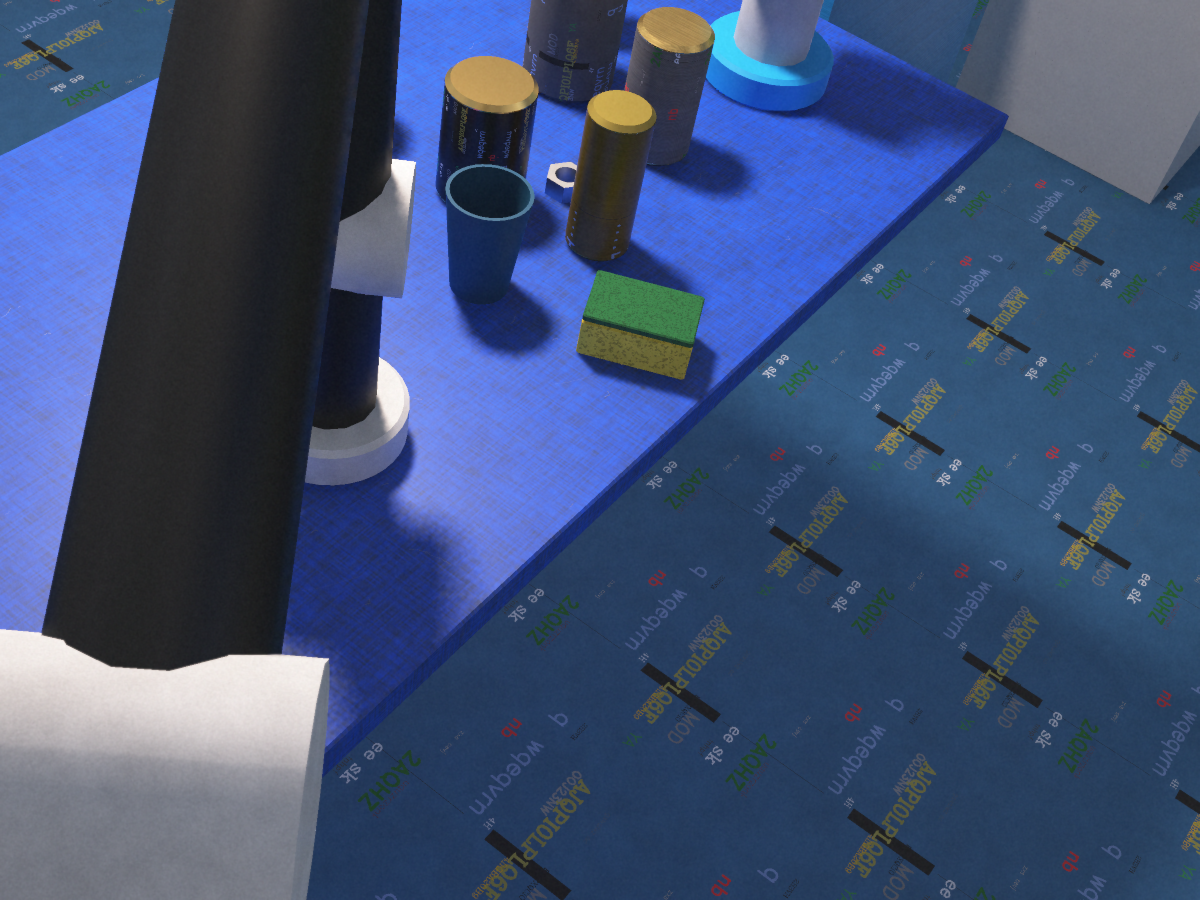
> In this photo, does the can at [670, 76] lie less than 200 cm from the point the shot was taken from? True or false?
True.
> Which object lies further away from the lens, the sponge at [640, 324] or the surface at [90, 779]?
The sponge at [640, 324].
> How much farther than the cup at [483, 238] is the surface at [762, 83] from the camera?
Roughly 27.0 cm.
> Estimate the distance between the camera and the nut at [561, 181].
Roughly 125.2 cm.
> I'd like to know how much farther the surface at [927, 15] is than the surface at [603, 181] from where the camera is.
Roughly 145.5 cm.
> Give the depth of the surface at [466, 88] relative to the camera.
Roughly 116.0 cm.
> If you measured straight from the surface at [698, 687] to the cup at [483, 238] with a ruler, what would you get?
Roughly 107.7 cm.
